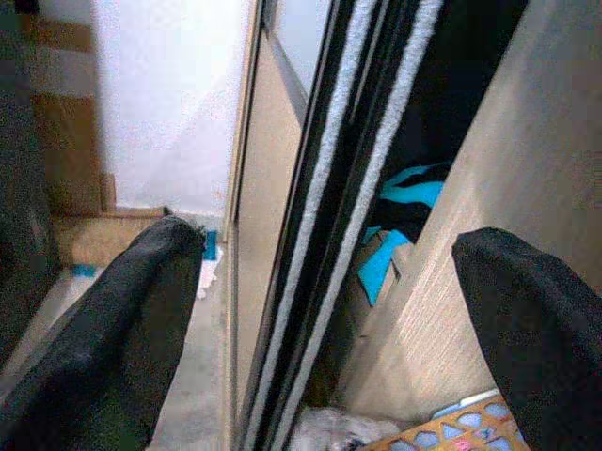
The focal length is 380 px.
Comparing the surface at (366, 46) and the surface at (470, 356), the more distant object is the surface at (470, 356).
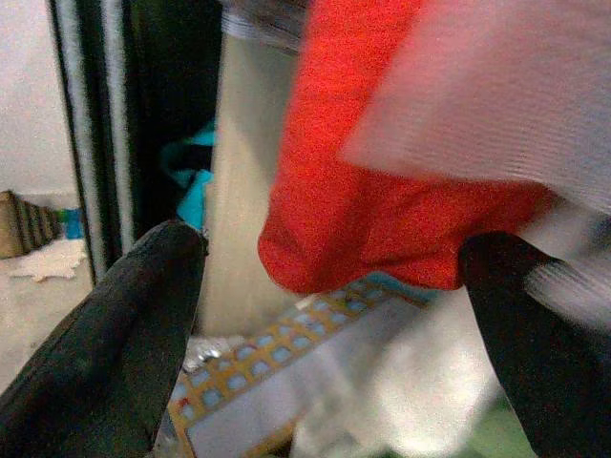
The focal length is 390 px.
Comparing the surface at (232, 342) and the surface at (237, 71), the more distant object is the surface at (232, 342).
